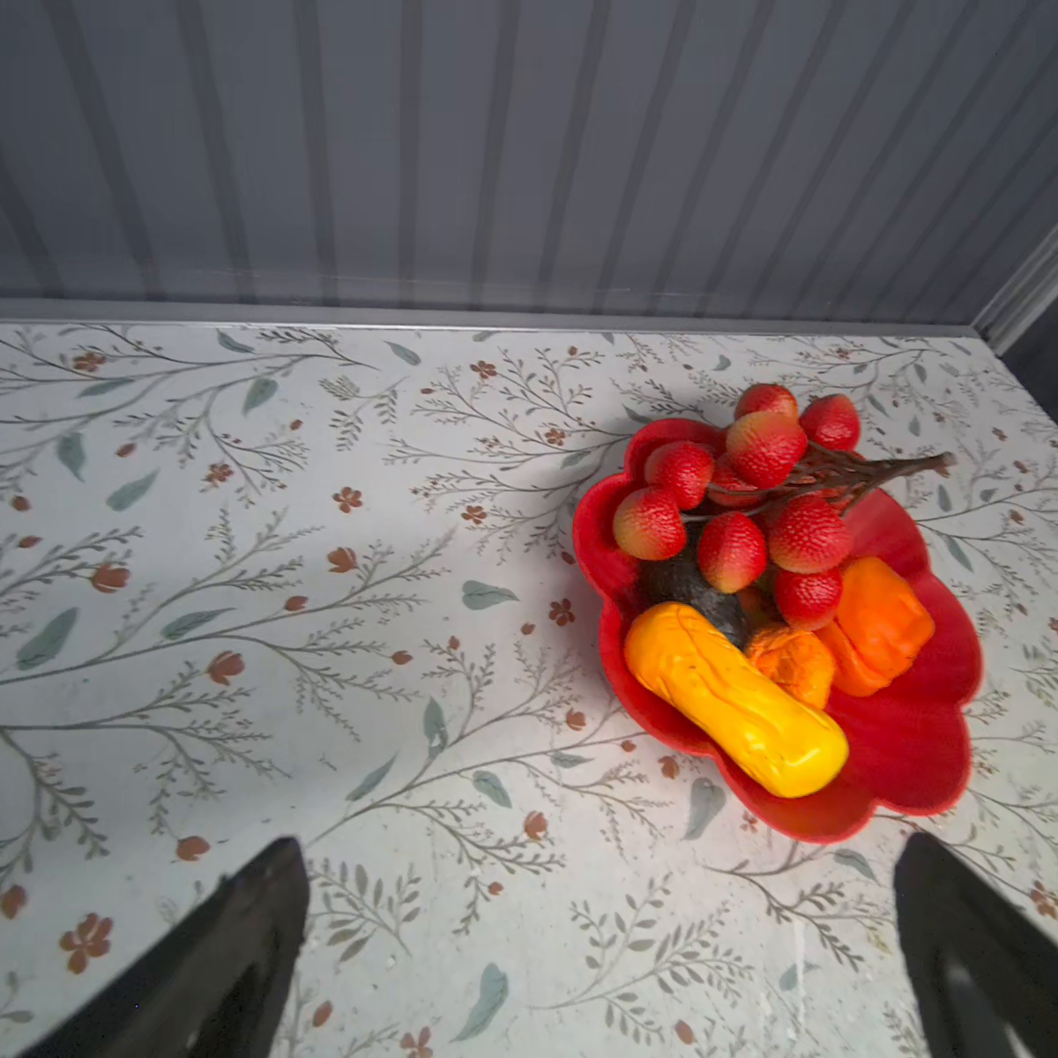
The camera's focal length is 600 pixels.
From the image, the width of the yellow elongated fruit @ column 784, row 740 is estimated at 38 millimeters.
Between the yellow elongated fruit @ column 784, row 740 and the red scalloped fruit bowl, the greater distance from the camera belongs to the red scalloped fruit bowl.
